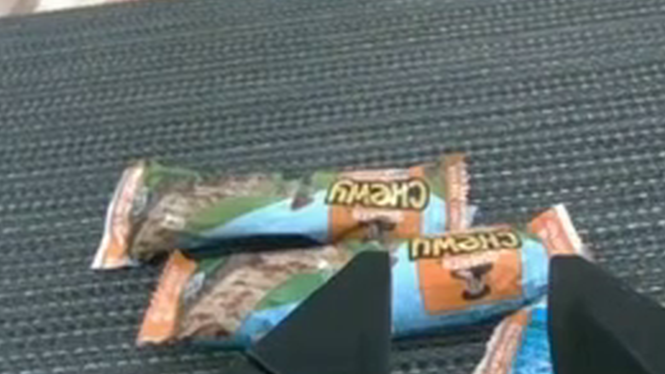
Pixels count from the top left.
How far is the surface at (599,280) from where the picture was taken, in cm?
9.4 cm
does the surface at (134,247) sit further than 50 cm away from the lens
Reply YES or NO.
NO
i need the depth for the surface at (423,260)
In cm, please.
25.1 cm
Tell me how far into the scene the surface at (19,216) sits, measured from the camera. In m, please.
0.343 m
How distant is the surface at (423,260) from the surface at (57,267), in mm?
142 mm
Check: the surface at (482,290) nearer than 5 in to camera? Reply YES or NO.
NO
